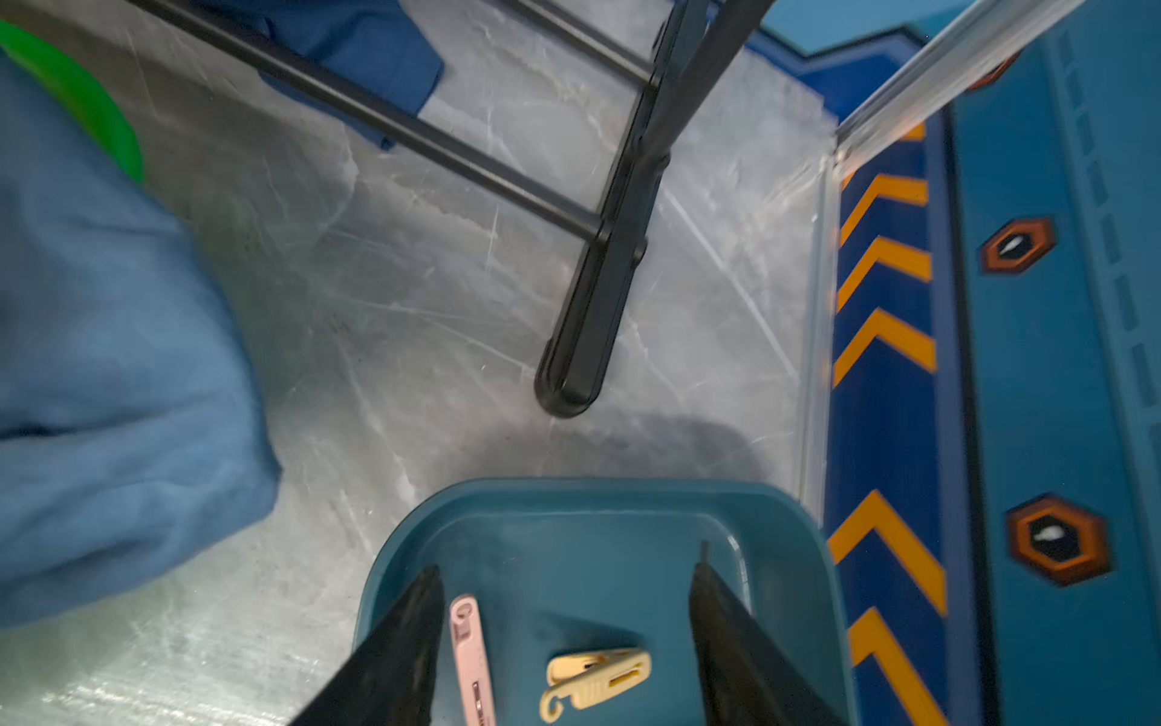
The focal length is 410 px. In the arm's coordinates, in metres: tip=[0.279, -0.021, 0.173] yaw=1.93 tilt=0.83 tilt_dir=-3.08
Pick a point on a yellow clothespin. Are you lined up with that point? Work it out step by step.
Yellow clothespin: pixel (594, 676)
Where the gripper would land if it went straight down: (488, 533)
Error right in the picture ≈ 0.057 m
Error up in the picture ≈ -0.064 m
Picture right, in the arm's axes = (cos(yaw), sin(yaw)) = (cos(1.93), sin(1.93)) = (-0.352, 0.936)
Picture up, in the arm's axes = (-sin(yaw), cos(yaw)) = (-0.936, -0.352)
Move = error right × picture right + error up × picture up = 0.057 × (-0.352, 0.936) + (-0.064) × (-0.936, -0.352) = (0.040, 0.076) m
Goal = tip + move = (0.279, -0.021) + (0.040, 0.076) = (0.319, 0.055) m
Length of the move = √(0.040² + 0.076²) = 0.086 m
Lined up (within 0.02 m)? 0.086 ≥ 0.02, so no
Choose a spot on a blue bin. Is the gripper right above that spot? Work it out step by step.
Blue bin: pixel (574, 555)
Where the gripper would land if it went straight down: (488, 533)
Error right in the picture ≈ 0.054 m
Error up in the picture ≈ -0.013 m
Picture right, in the arm's axes = (cos(yaw), sin(yaw)) = (cos(1.93), sin(1.93)) = (-0.352, 0.936)
Picture up, in the arm's axes = (-sin(yaw), cos(yaw)) = (-0.936, -0.352)
Move = error right × picture right + error up × picture up = 0.054 × (-0.352, 0.936) + (-0.013) × (-0.936, -0.352) = (-0.007, 0.055) m
Goal = tip + move = (0.279, -0.021) + (-0.007, 0.055) = (0.272, 0.034) m
Length of the move = √((-0.007)² + 0.055²) = 0.055 m
Lined up (within 0.02 m)? 0.055 ≥ 0.02, so no
